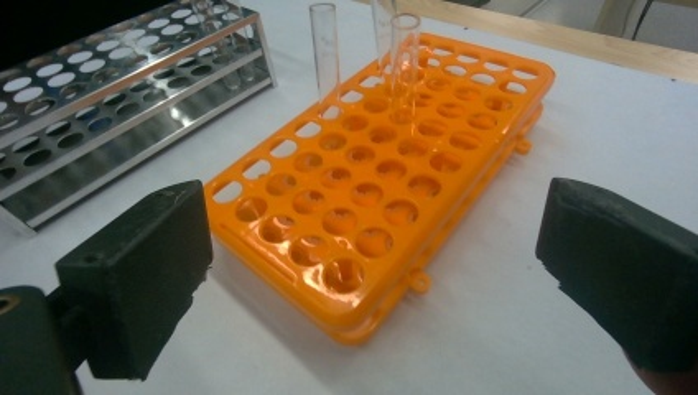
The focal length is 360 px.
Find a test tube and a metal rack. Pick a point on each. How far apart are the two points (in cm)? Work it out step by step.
Test tube: at (328, 46), depth: about 21.4 cm
Metal rack: at (180, 76), depth: about 30.7 cm
Difference in the image plane: about 13.4 cm
Depth difference = 30.7 - 21.4 = 9.3 cm
Straight-line distance = sqrt(difference in the image plane^2 + depth difference^2) = sqrt(13.4^2 + 9.3^2) = 16.3 cm
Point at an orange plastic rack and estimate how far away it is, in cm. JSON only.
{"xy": [339, 203], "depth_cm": 19.2}
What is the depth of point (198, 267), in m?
0.082
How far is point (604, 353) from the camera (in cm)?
17.6
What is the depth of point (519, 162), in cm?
26.7
